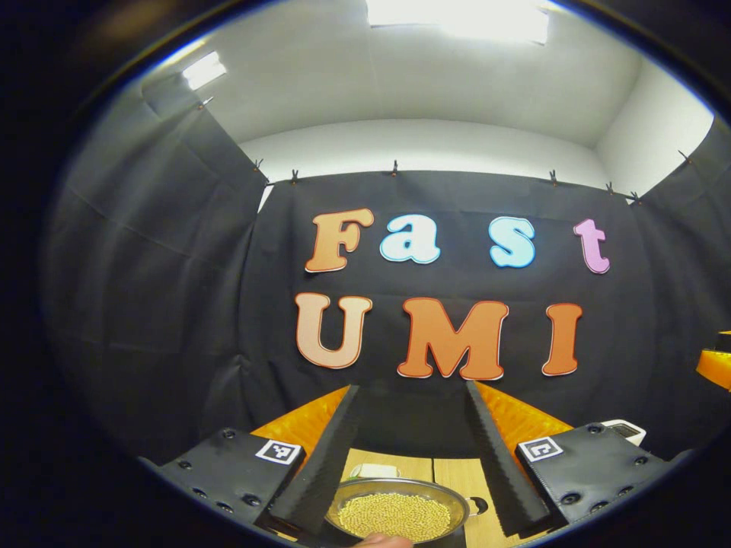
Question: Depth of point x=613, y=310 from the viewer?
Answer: 44.7 cm

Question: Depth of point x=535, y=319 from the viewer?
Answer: 55.2 cm

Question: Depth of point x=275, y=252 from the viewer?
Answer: 84.9 cm

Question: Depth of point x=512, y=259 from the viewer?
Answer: 62.1 cm

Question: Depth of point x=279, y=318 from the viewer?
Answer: 82.6 cm

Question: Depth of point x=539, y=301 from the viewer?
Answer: 55.9 cm

